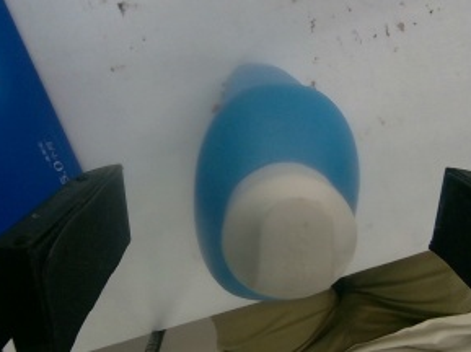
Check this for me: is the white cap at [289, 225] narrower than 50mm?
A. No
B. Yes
B.
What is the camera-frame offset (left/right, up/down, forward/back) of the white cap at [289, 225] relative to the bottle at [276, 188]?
Right: 3mm, down: 8mm, back: 3mm.
